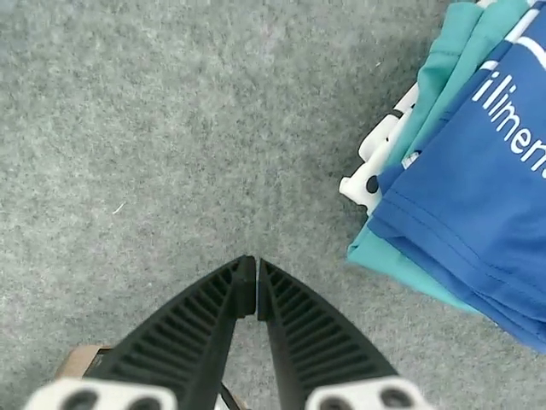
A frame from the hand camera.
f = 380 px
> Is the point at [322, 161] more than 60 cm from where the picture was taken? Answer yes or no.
No
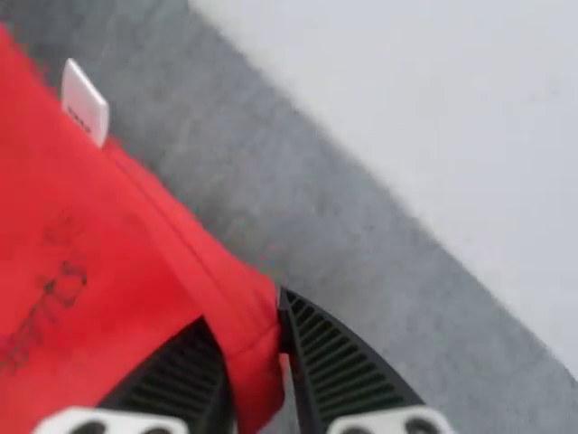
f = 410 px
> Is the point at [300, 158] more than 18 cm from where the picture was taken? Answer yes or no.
Yes
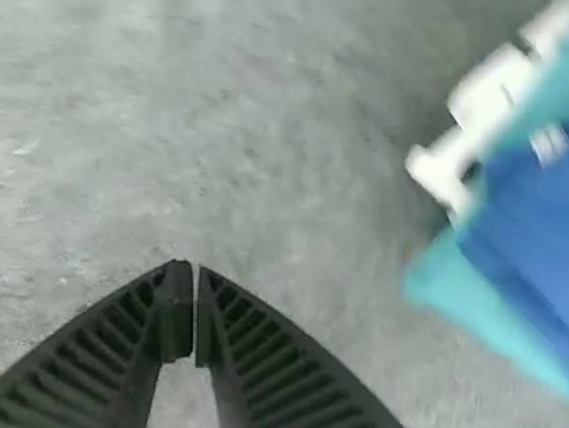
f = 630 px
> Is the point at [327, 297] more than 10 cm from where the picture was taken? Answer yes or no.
Yes
